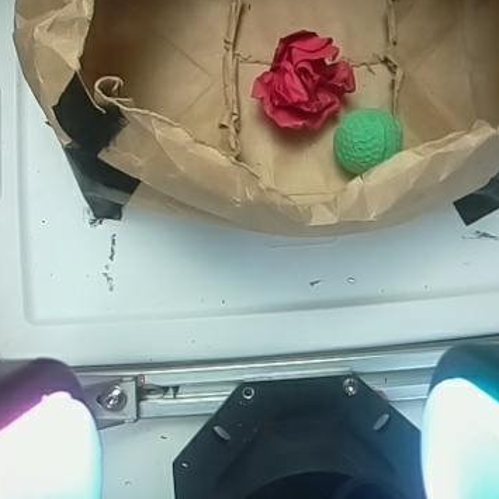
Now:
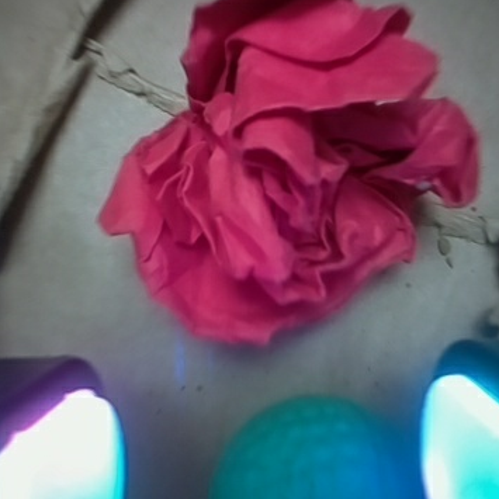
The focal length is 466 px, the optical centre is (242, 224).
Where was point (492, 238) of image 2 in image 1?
[382, 59]
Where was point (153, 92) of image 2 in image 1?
[260, 60]
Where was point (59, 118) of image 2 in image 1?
[235, 79]
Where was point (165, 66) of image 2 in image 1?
[257, 51]
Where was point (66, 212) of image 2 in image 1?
[251, 105]
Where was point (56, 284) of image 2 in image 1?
[258, 128]
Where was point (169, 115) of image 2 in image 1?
[269, 64]
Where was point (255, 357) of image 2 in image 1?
[328, 123]
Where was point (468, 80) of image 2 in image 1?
[354, 16]
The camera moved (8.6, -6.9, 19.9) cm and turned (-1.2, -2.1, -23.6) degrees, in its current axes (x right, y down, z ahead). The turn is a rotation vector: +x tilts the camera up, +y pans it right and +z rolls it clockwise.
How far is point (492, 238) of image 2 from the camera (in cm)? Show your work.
Match in image 1: (382, 59)
Lens distortion: too large to triangulate
Estimated depth ≈ 9.7 cm
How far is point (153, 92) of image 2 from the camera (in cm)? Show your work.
Match in image 1: (260, 60)
Lens distortion: small
Corrected for the turn = (260, 60) rotated by (1.2, 2.1, 23.6) degrees = (344, 73)
Parallax in x = 344 − 153 = 191 px
Pixels from centre = 344 − 242 = 102 px
Depth = (focal length × move right − pixels from centre × move ahead) / parallax = (466 × 8.6 − 102 × 19.9) / 191 = (4007.6 − 2029.8) / 191 = 1977.8 / 191 = 10.4 cm
